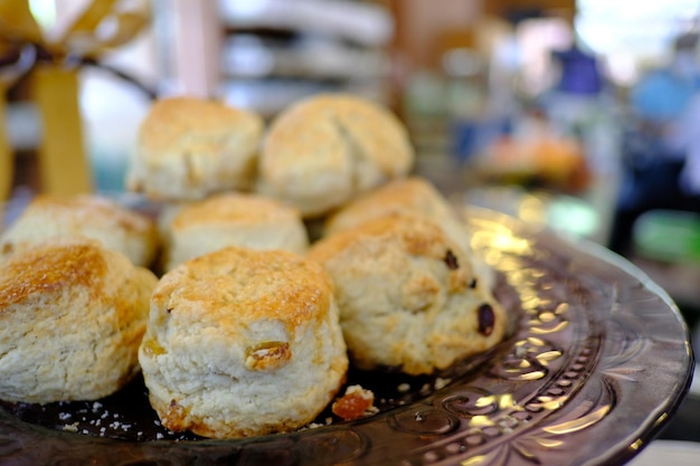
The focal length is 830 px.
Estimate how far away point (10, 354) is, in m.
0.271
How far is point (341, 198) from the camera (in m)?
0.371
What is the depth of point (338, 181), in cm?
36.4
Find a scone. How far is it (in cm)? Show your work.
Position in the image: (242, 343)
Opposite edges: (143, 377), (336, 312)
Span in the image = √((336 - 143)² + (377 - 312)²) = 204 px
Actual span ≈ 6.5 cm
Depth = focal length · actual span / span in the image = 830 · 6.5 / 204 = 26.4 cm
